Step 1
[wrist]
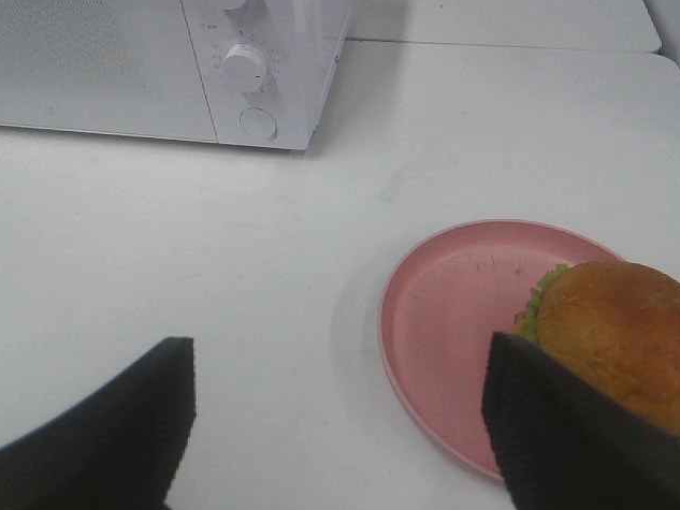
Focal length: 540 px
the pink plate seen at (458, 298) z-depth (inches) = 16.9
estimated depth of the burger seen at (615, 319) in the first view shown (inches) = 11.7
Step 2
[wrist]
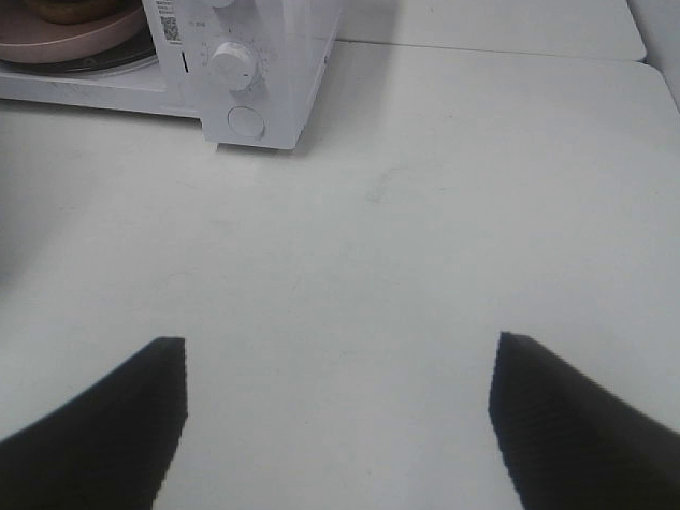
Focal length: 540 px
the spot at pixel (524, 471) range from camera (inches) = 4.2
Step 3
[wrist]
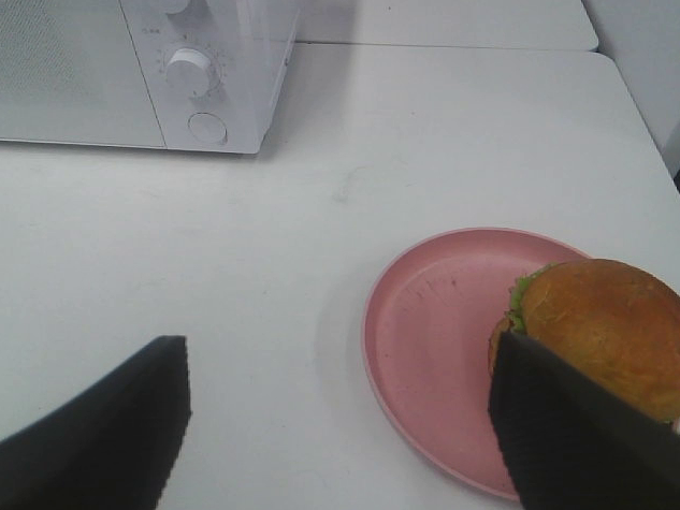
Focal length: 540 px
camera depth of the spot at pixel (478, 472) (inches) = 13.4
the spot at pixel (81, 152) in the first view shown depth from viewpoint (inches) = 22.2
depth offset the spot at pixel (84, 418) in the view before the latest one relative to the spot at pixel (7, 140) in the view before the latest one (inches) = -18.9
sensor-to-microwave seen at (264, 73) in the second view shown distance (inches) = 18.3
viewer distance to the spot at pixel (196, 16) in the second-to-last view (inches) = 17.1
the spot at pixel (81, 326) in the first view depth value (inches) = 16.7
